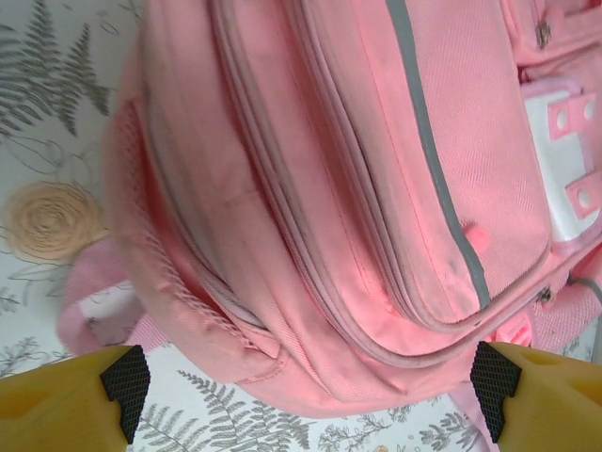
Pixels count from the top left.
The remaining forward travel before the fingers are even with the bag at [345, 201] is 0.072 meters.
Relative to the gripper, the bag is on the right.
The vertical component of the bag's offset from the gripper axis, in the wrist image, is 0.015 meters up.
